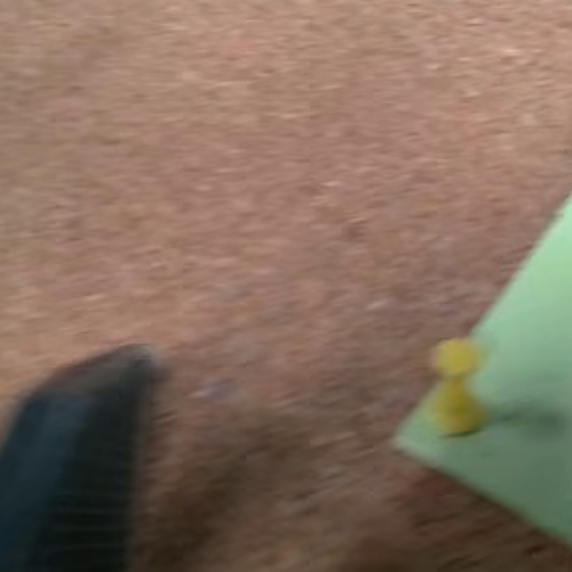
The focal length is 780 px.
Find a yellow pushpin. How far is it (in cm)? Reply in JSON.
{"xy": [457, 410], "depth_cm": 10.8}
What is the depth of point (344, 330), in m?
0.126
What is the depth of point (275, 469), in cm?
11.1
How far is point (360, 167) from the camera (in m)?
0.151
